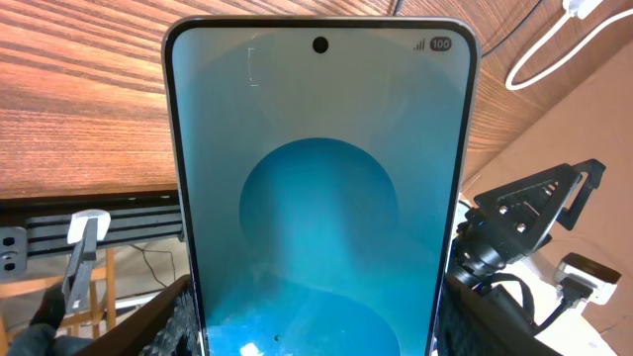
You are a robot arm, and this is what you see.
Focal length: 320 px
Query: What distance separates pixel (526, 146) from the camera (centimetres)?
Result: Approx. 80.1 centimetres.
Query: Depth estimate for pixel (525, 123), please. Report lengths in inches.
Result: Approx. 29.1 inches.
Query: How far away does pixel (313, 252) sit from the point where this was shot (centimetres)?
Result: Approx. 8.9 centimetres.
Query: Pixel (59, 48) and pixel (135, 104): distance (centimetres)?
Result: Approx. 5.4 centimetres.
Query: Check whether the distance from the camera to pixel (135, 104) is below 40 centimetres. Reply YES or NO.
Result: YES.
